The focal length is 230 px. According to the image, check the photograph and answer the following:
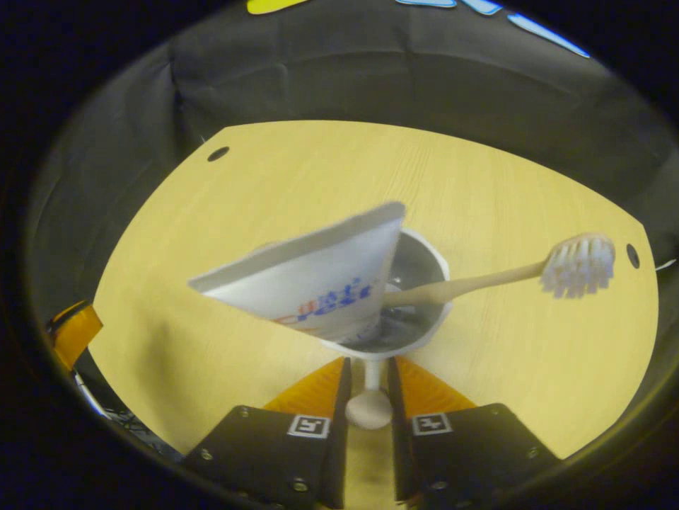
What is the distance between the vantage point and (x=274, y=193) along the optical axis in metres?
0.30

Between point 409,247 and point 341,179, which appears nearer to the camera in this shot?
point 409,247

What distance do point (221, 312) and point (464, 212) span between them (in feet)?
1.03

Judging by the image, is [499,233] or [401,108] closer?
[499,233]

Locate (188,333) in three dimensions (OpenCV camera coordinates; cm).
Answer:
(-18.4, 10.1, 21.1)

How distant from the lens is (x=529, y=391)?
120 millimetres

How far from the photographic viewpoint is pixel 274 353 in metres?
0.19

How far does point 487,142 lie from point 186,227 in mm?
580

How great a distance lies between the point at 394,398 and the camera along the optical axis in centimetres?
8.8

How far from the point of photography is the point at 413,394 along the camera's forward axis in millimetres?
84

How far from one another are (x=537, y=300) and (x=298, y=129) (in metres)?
0.53

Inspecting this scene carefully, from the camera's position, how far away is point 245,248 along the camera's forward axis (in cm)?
25.6

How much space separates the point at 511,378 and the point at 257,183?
1.416 ft

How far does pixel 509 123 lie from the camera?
264mm

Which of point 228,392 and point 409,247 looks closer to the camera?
point 409,247

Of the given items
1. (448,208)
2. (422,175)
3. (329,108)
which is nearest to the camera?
(448,208)

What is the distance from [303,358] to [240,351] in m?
0.07

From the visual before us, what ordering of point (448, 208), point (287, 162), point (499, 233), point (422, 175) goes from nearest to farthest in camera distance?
1. point (499, 233)
2. point (448, 208)
3. point (422, 175)
4. point (287, 162)

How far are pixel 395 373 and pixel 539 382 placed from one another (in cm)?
17.5

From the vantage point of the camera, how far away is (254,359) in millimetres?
185

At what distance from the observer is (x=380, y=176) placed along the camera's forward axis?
0.981 ft

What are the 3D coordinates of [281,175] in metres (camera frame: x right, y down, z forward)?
(-0.092, -0.139, 0.325)

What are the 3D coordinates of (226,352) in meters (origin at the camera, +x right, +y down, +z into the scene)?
(-0.120, 0.110, 0.192)
